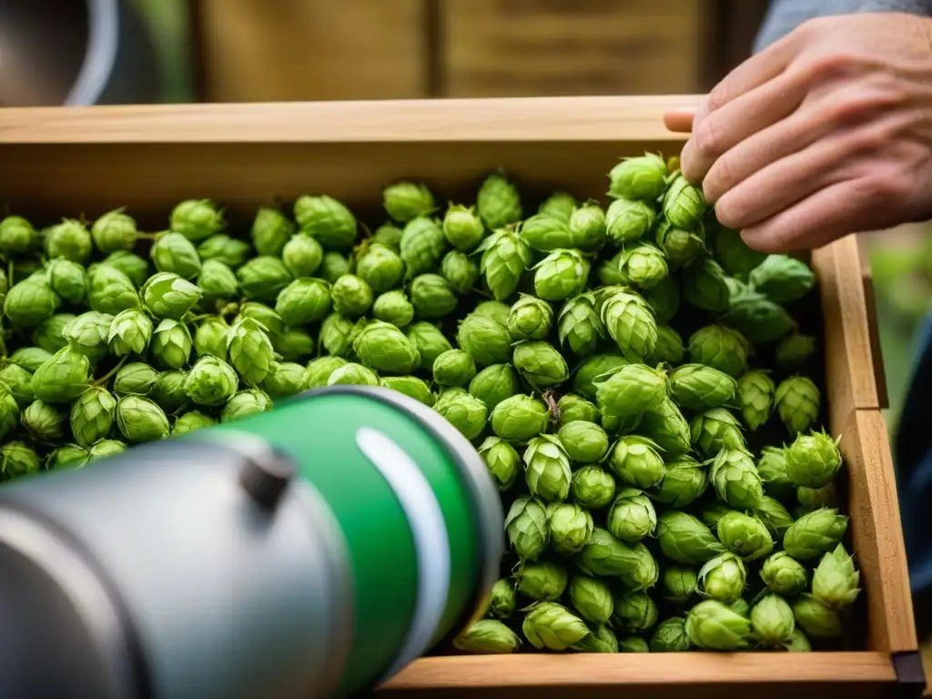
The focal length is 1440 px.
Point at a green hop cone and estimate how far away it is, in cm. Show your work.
Position in the image: (632, 390)
Opposite edges: (596, 398), (669, 382)
Span in pixels = √((669 − 596)² + (398 − 382)²) = 75 px
Physical span ≈ 3.2 cm
Depth = focal length × physical span ÷ span in pixels = 1440 × 3.2 ÷ 75 = 61.4 cm
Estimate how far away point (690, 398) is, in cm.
64.9
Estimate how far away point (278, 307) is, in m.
0.67
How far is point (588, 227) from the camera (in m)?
0.67
